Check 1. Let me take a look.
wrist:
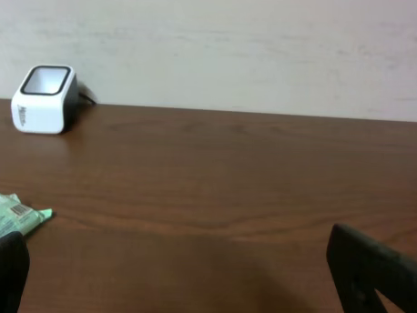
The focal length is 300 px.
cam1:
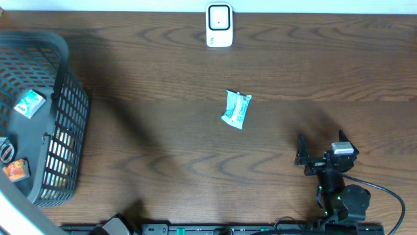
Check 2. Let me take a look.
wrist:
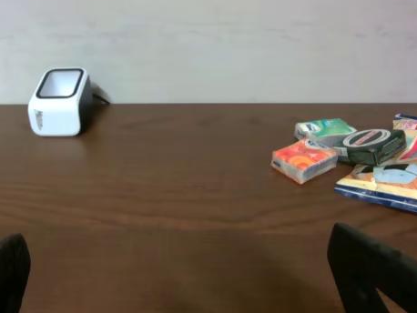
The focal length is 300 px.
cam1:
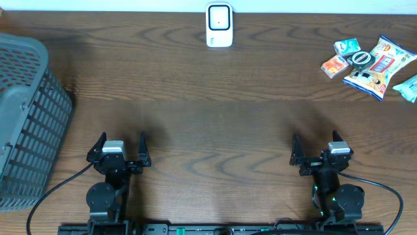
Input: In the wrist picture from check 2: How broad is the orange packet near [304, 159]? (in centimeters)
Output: 7.0
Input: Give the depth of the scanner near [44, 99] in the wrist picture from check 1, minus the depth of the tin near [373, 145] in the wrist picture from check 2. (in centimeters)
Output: 10.4
